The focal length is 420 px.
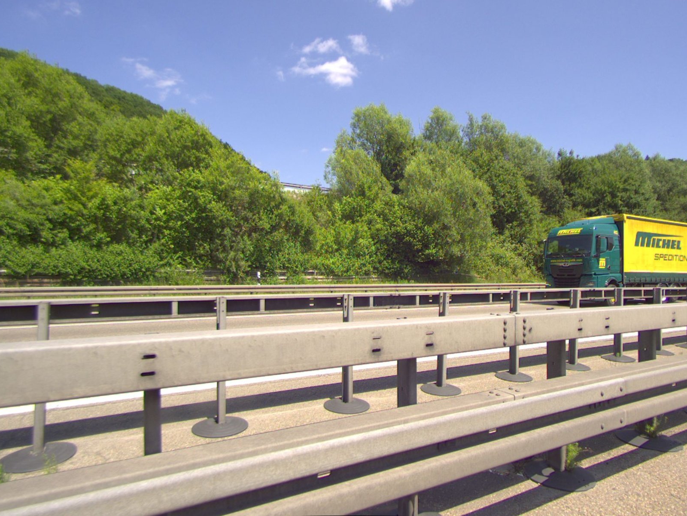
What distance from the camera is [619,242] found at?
18806mm

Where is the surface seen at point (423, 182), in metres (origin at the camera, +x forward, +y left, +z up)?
(28.12, -5.33, 4.83)

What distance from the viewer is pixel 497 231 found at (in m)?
37.5

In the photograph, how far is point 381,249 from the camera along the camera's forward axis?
1074 inches

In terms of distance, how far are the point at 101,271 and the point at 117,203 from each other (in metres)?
3.03

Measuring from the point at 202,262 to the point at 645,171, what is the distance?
5327cm

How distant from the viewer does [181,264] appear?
20684 mm

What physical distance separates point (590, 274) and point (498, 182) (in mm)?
20050

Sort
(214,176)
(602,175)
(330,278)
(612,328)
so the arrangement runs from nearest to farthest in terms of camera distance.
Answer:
(612,328) → (214,176) → (330,278) → (602,175)

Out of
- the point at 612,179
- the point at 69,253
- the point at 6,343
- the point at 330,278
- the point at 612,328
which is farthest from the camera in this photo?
the point at 612,179

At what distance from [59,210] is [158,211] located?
3939 millimetres

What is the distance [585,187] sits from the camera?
141 ft

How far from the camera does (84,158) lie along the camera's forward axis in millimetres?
23864

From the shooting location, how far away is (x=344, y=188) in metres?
32.8

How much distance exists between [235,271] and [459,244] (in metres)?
14.9

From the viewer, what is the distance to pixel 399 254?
89.8 ft

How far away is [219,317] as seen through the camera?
3954mm

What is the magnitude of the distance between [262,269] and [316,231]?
14.2 feet

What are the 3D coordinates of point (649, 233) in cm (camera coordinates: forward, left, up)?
(2022, -1495, 116)

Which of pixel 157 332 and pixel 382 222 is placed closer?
pixel 157 332

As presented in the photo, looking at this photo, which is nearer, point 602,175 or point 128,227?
point 128,227

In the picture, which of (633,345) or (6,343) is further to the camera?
(6,343)

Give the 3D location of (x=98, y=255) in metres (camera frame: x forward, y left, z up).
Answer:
(18.99, 10.77, 0.09)
